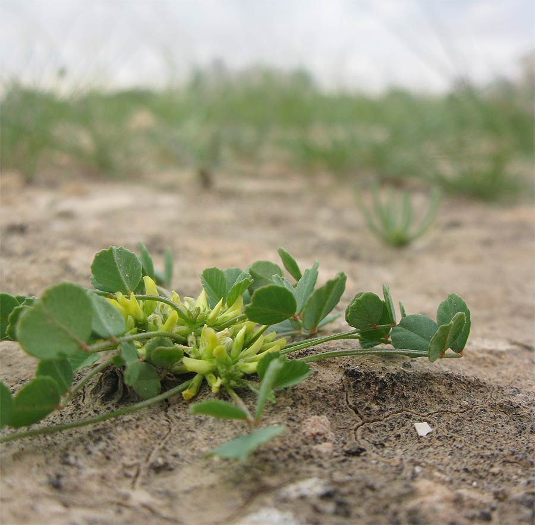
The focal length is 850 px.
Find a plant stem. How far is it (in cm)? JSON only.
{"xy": [370, 353], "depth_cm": 17.1}
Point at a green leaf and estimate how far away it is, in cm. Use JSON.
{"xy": [246, 443], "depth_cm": 14.1}
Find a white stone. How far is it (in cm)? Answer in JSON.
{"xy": [304, 489], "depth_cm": 14.3}
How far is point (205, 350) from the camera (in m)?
0.163
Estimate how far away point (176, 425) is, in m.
0.159
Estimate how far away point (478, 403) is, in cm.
17.4
